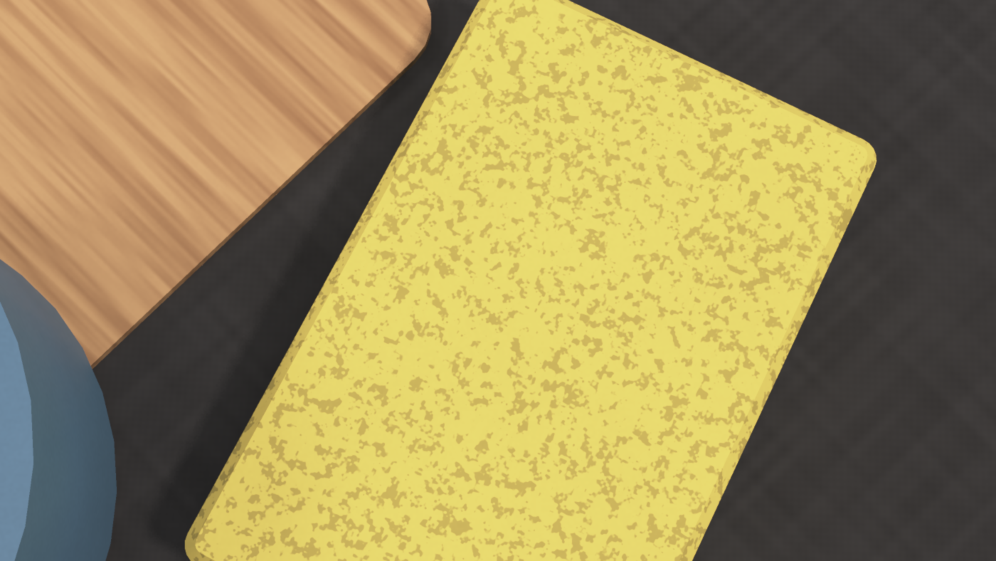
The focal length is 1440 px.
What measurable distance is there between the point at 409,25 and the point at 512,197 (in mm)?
52

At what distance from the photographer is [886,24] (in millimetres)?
275

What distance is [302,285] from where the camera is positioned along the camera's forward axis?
0.262 m

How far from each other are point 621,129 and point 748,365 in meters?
0.045

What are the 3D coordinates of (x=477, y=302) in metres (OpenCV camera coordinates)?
(-0.003, 0.004, 0.233)

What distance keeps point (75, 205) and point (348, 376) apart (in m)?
0.069

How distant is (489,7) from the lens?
0.803 feet

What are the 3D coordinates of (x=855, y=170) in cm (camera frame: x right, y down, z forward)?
(5.9, -1.8, 23.9)

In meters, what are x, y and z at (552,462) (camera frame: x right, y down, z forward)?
(0.009, 0.029, 0.227)

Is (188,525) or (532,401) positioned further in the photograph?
(188,525)

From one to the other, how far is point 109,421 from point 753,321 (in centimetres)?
11.3

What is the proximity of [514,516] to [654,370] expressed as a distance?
3.2cm

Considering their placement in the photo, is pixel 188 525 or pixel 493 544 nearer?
pixel 493 544

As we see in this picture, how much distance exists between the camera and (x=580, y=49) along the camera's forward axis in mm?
243

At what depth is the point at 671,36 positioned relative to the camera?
0.898 feet

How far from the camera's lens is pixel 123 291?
0.850 ft

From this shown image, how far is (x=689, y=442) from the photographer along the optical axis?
22.8cm

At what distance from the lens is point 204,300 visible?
261 millimetres

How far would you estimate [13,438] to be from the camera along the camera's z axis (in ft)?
0.672

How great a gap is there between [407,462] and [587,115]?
65 millimetres
